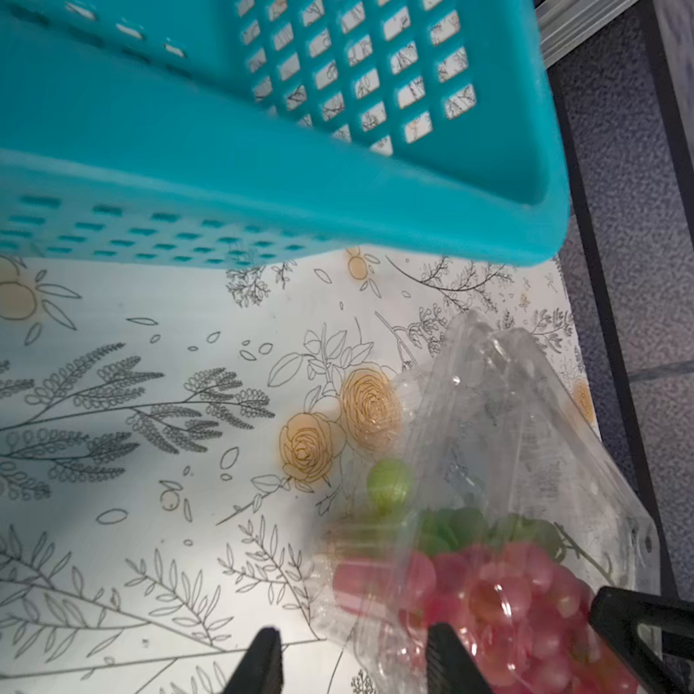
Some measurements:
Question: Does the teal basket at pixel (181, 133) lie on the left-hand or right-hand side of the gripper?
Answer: left

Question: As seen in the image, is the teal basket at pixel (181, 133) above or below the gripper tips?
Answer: above

